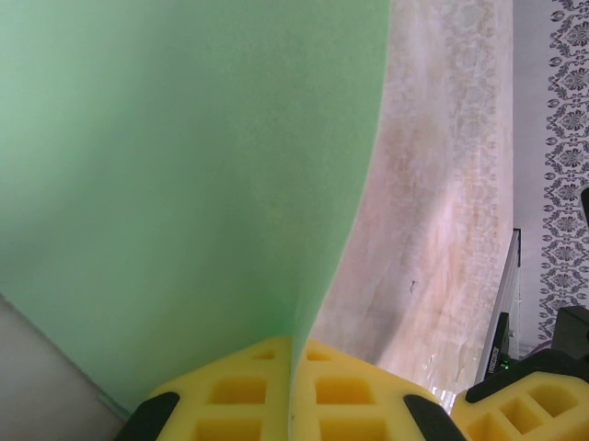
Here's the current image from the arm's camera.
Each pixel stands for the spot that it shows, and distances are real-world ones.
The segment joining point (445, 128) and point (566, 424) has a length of 18.1 cm.
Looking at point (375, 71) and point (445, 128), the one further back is point (445, 128).
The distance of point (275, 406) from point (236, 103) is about 6.4 cm.
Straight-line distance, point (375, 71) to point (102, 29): 11.2 cm.
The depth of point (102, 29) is 5.9 cm.
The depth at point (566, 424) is 9.6 cm.
